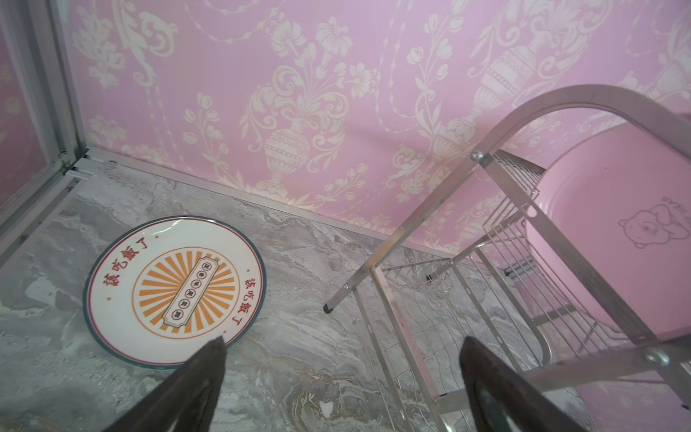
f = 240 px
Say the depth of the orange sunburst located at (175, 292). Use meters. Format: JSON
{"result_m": 0.323}
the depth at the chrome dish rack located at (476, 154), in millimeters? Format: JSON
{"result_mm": 218}
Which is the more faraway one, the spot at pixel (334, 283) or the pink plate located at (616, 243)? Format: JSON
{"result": "spot at pixel (334, 283)"}
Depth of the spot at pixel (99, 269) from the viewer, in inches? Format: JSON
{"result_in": 11.2}
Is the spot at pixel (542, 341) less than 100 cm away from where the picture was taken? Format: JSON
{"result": true}
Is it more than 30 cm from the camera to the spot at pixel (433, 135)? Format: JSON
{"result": true}
